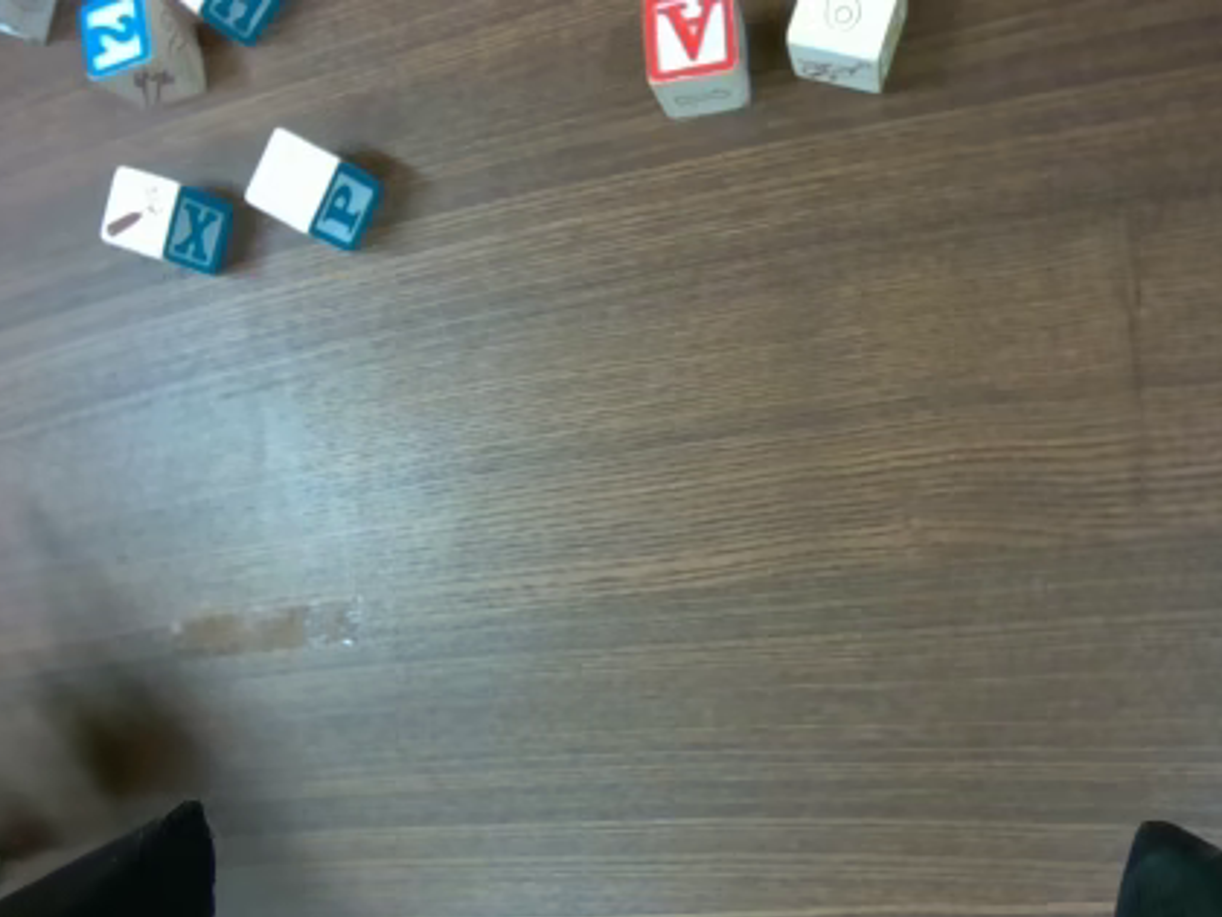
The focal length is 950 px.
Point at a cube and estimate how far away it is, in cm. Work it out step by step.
Position in the image: (321, 193)
Endpoints: (296, 229), (332, 156)
Apparent size = sqrt((332 - 296)**2 + (229 - 156)**2) = 81 px
Real size ~ 2.9 cm
Depth = focal length * real size / apparent size = 950 * 2.9 / 81 = 34.0 cm
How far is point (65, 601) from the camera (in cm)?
40.5
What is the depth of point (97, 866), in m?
0.079
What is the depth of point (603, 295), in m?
0.345
